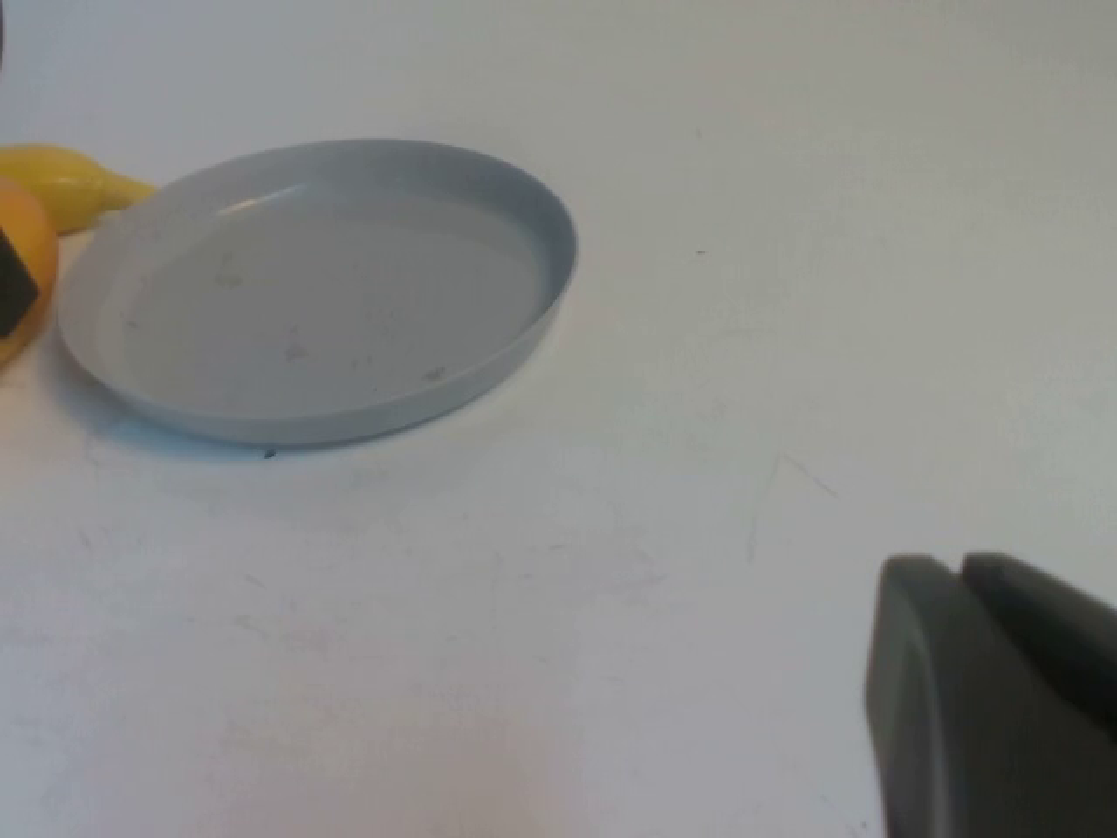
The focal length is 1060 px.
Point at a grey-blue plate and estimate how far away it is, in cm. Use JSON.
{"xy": [316, 288], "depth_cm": 41.9}
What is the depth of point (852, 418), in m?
0.36
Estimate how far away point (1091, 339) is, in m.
0.39
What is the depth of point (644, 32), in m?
0.63
